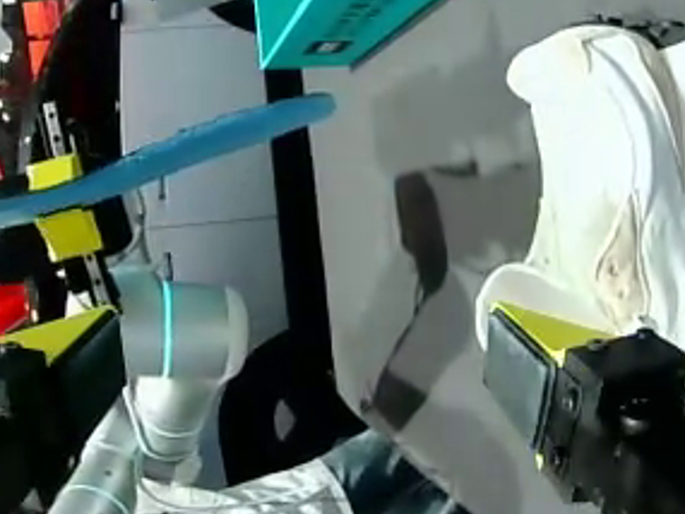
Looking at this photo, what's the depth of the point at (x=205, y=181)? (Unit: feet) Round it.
8 ft
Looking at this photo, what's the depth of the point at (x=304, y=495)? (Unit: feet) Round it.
4 ft
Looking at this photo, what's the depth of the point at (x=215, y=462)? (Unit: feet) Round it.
8 ft
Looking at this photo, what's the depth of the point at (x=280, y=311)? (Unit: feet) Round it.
9 ft
